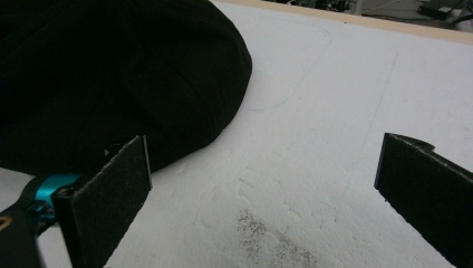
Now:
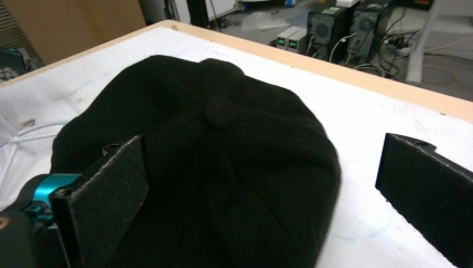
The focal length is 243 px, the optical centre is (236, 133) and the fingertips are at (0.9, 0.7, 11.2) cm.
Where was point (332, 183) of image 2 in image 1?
[235, 55]
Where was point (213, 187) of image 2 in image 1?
[123, 56]
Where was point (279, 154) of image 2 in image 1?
[182, 27]
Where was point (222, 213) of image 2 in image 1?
[133, 76]
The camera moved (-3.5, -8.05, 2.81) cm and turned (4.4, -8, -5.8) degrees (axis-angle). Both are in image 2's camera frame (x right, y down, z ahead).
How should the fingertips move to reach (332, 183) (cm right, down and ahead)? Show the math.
Same point in image 1: (235, 55)
Lens distortion: small
Corrected for the turn = (235, 55) rotated by (-4.4, 8, 5.8) degrees = (276, 76)
Shift in y = 76 - 183 = -107 px
Pixels from centre = 76 - 133 = -57 px
Depth = (focal length * move down - pixels from centre * move ahead) / shift = (243 * (-8.05) - (-57) * 2.81) / (-107) = (-1956.15 - (-160.17)) / (-107) = -1795.98 / (-107) = 16.8 cm
Right of the camera = (x - centre x) * depth / focal length = (332 - 236) * 16.8 / 243 = 6.6 cm
Down from the camera = (y - centre y) * depth / focal length = (183 - 133) * 16.8 / 243 = 3.5 cm
Offset = (right, down, depth) - fingertips = (6.6, 3.5, 16.8) - (0.9, 0.7, 11.2) = (5.7, 2.8, 5.6) cm
If I closed now, would that point be between the fingertips? no
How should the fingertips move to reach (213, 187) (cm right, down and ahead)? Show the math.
Same point in image 1: (123, 56)
Lens distortion: small
Corrected for the turn = (123, 56) rotated by (-4.4, 8, 5.8) degrees = (171, 71)
Shift in y = 71 - 187 = -116 px
Pixels from centre = 71 - 133 = -62 px
Depth = (focal length * move down - pixels from centre * move ahead) / shift = (243 * (-8.05) - (-62) * 2.81) / (-116) = (-1956.15 - (-174.22)) / (-116) = -1781.93 / (-116) = 15.4 cm
Right of the camera = (x - centre x) * depth / focal length = (213 - 236) * 15.4 / 243 = -1.5 cm
Down from the camera = (y - centre y) * depth / focal length = (187 - 133) * 15.4 / 243 = 3.4 cm
Offset = (right, down, depth) - fingertips = (-1.5, 3.4, 15.4) - (0.9, 0.7, 11.2) = (-2.4, 2.7, 4.2) cm
If I closed now, would that point be between the fingertips? no
